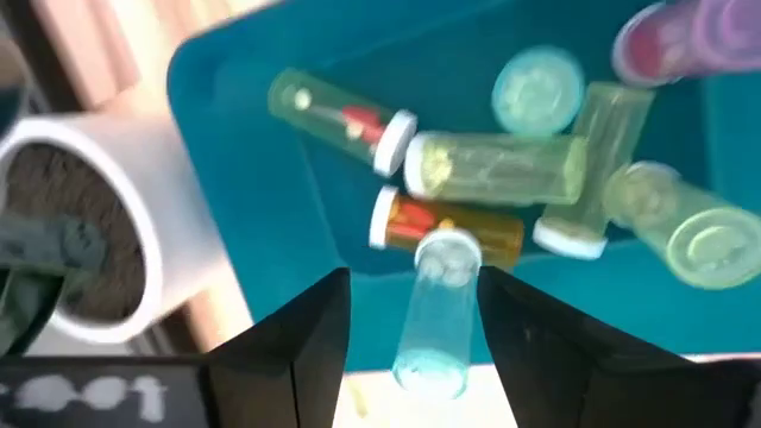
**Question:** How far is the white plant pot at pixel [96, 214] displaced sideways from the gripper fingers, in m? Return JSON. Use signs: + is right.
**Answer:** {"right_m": -0.124}

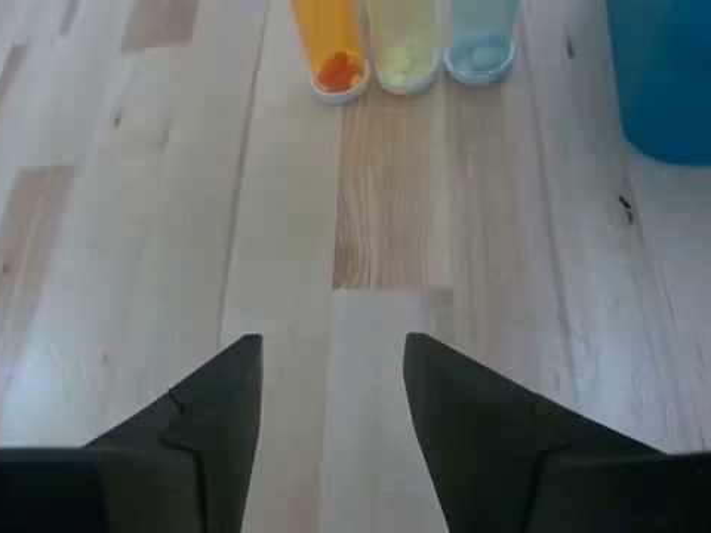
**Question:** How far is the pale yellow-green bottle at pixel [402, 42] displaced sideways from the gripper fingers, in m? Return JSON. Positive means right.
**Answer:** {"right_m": 0.034}

